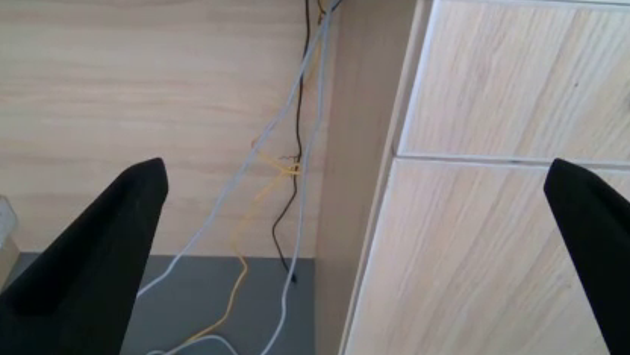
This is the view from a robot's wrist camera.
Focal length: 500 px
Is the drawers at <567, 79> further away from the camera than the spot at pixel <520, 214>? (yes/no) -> No.
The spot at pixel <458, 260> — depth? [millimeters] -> The depth is 422 mm.
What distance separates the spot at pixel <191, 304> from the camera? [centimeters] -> About 110.2 cm.
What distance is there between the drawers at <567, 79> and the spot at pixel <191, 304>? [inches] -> It comes to 38.0 in.
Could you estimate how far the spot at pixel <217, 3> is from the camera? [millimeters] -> Its depth is about 768 mm.
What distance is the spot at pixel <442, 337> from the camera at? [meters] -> That's 0.518 m.
